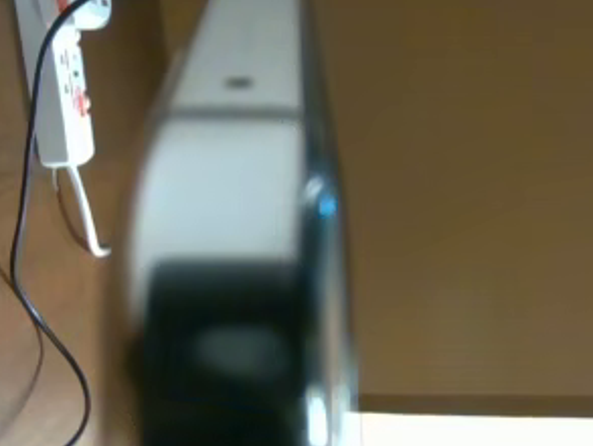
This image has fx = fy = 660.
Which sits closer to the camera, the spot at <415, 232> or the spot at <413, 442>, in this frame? The spot at <415, 232>
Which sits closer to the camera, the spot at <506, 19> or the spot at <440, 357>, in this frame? The spot at <506, 19>
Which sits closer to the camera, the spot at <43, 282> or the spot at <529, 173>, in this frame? The spot at <43, 282>
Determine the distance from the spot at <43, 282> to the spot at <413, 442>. 2076 mm
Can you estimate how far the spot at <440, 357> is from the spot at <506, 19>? 445 mm
